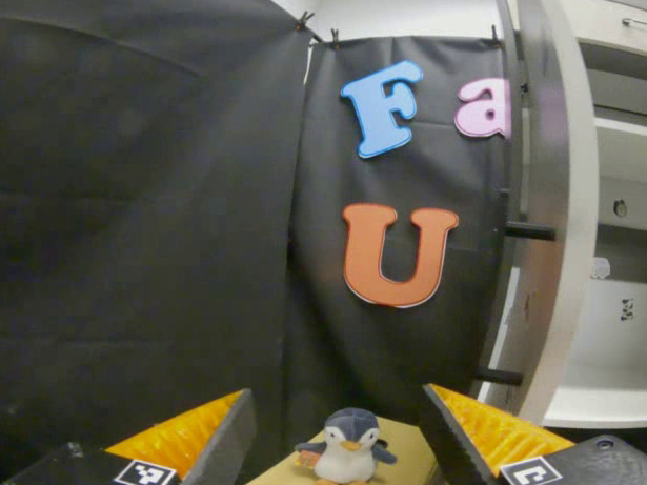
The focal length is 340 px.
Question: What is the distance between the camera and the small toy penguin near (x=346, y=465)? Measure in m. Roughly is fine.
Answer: about 0.51 m

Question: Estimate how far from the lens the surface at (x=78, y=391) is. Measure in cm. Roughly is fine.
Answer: about 51 cm

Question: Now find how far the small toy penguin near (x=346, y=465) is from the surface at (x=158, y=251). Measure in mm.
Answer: about 641 mm

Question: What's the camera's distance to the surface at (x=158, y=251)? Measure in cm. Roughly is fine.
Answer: about 69 cm

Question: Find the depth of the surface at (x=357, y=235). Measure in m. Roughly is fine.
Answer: about 0.98 m

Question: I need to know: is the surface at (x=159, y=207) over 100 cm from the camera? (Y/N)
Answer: N

